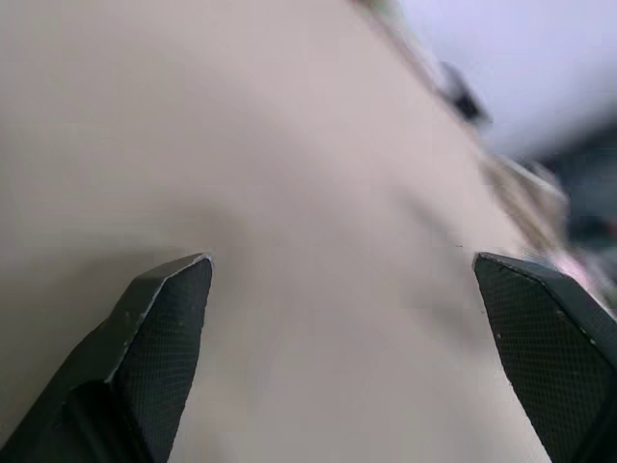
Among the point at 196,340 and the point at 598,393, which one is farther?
the point at 196,340

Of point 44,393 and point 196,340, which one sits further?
point 196,340

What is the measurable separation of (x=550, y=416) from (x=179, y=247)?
9.1 cm

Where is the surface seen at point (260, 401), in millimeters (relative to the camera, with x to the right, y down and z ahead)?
(-12, 42, 95)

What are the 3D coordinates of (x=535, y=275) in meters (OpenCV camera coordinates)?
(0.045, 0.008, 0.074)

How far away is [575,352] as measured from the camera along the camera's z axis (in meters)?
0.063

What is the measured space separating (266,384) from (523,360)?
61mm

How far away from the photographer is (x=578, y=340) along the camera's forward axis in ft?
0.203

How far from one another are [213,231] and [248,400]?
0.049 m

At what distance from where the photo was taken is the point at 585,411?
0.199 ft

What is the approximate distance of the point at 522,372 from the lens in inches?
3.04

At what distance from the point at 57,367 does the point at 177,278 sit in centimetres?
2.6

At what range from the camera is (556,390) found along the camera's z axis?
67mm

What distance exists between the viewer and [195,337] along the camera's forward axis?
0.269 ft

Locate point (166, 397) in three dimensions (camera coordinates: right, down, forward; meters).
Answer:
(-0.026, 0.030, 0.068)

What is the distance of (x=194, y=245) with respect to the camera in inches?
4.17

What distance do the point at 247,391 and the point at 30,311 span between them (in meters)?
0.050

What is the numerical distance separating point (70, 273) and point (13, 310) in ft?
0.039

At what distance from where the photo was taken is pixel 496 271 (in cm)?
9.0

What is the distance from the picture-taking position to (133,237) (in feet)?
0.306
